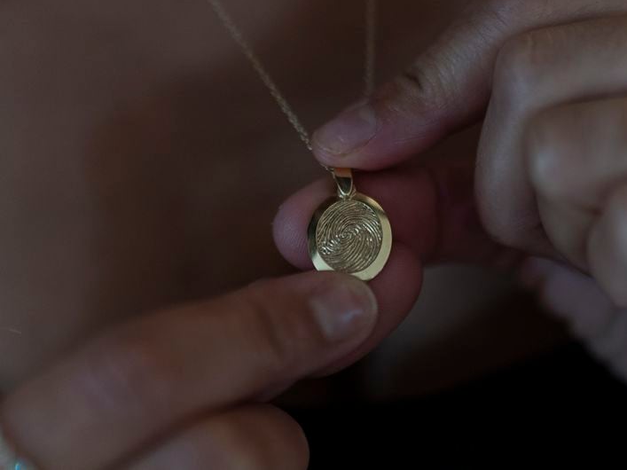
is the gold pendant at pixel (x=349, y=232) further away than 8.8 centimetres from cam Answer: yep
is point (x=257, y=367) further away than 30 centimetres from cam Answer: nope
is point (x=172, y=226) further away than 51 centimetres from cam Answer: nope
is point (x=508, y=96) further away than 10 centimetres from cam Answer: yep
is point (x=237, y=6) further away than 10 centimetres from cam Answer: yep
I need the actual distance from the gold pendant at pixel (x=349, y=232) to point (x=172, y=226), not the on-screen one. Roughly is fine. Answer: 5 centimetres
